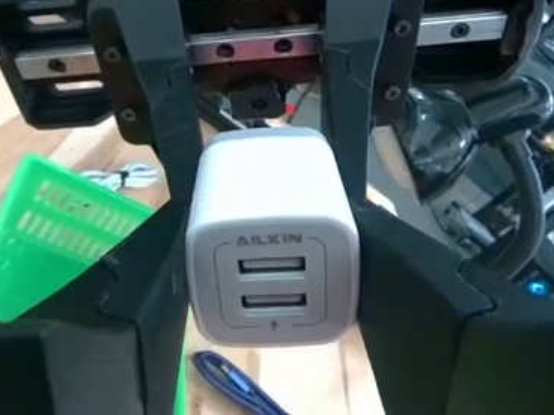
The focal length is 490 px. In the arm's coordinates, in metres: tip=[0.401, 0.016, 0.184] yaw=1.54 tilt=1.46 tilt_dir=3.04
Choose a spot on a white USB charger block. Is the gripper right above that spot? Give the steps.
White USB charger block: pixel (270, 235)
Where the gripper would land: (276, 223)
Error right in the picture ≈ -0.011 m
Error up in the picture ≈ -0.021 m
Picture right, in the arm's axes = (cos(yaw), sin(yaw)) = (cos(1.54), sin(1.54)) = (0.031, 1.000)
Picture up, in the arm's axes = (-sin(yaw), cos(yaw)) = (-1.000, 0.031)
Move = error right × picture right + error up × picture up = -0.011 × (0.031, 1.000) + (-0.021) × (-1.000, 0.031) = (0.021, -0.012) m
Target = tip + move = (0.401, 0.016) + (0.021, -0.012) = (0.422, 0.004) m
Length of the move = √(0.021² + (-0.012)²) = 0.024 m
Lined up (within 0.02 m)? 0.024 ≥ 0.02, so no
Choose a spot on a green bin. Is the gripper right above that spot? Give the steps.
Green bin: pixel (62, 221)
Where the gripper would land: (276, 223)
Error right in the picture ≈ -0.027 m
Error up in the picture ≈ 0.166 m
Picture right, in the arm's axes = (cos(yaw), sin(yaw)) = (cos(1.54), sin(1.54)) = (0.031, 1.000)
Picture up, in the arm's axes = (-sin(yaw), cos(yaw)) = (-1.000, 0.031)
Move = error right × picture right + error up × picture up = -0.027 × (0.031, 1.000) + 0.166 × (-1.000, 0.031) = (-0.167, -0.022) m
Target = tip + move = (0.401, 0.016) + (-0.167, -0.022) = (0.234, -0.006) m
Length of the move = √((-0.167)² + (-0.022)²) = 0.168 m
Lined up (within 0.02 m)? 0.168 ≥ 0.02, so no
